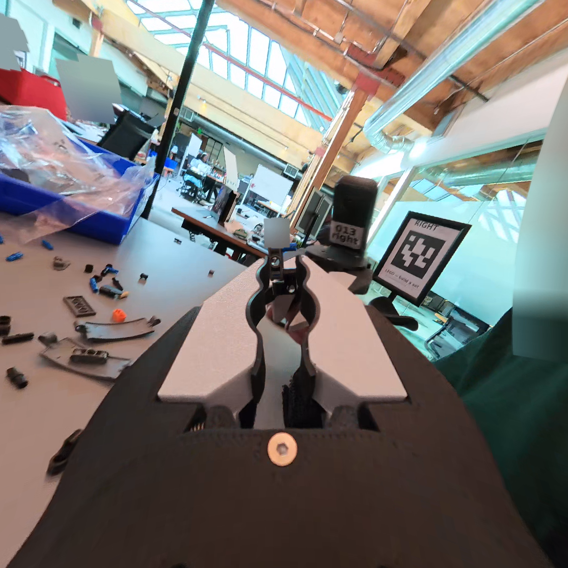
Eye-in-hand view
The spot at (49, 251) is at a depth of 0.29m.
The spot at (245, 10) lies at roughly 3.15m from the camera.
In camera coordinates, the spot at (548, 496) has a depth of 0.19m.
